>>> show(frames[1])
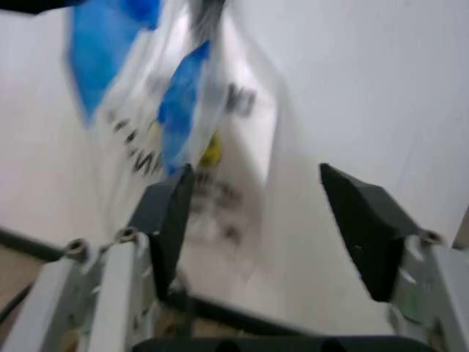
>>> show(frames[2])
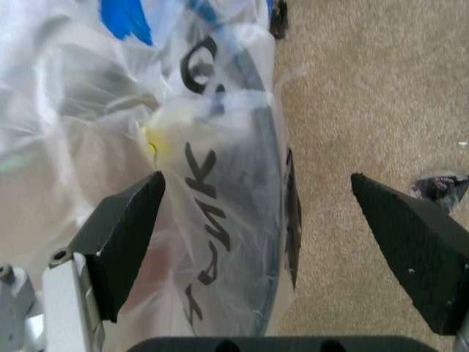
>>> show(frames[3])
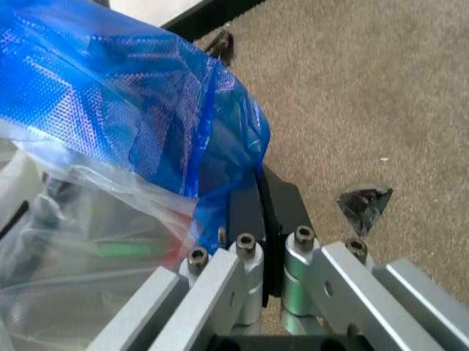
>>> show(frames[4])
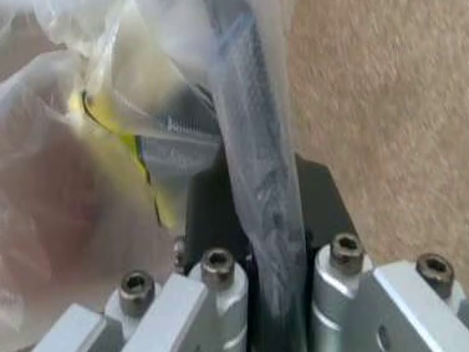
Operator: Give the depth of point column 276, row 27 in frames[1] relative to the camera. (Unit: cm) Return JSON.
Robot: {"value_cm": 41.7}
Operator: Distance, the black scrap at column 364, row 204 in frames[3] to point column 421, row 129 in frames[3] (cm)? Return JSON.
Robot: {"value_cm": 10.5}
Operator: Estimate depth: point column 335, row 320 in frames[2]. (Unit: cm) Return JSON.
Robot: {"value_cm": 31.6}
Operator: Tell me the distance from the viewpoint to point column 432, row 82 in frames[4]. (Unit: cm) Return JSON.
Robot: {"value_cm": 33.8}
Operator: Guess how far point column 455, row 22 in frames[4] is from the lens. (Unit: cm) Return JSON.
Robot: {"value_cm": 33.7}
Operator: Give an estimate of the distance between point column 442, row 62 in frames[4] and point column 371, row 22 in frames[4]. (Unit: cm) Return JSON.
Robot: {"value_cm": 6.2}
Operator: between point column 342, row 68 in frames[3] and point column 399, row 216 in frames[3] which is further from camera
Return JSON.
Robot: {"value": "point column 342, row 68 in frames[3]"}
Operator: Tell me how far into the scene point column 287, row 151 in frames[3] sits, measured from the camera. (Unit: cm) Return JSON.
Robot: {"value_cm": 35.5}
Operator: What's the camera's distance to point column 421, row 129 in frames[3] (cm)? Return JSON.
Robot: {"value_cm": 30.0}
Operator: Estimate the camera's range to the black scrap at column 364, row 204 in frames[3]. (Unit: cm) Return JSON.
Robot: {"value_cm": 29.4}
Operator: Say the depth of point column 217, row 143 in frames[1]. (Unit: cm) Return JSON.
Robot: {"value_cm": 45.6}
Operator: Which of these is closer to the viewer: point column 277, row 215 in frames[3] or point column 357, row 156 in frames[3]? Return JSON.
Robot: {"value": "point column 277, row 215 in frames[3]"}
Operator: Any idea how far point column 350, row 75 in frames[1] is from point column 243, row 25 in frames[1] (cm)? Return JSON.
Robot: {"value_cm": 20.0}
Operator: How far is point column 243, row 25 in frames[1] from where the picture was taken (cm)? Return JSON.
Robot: {"value_cm": 42.5}
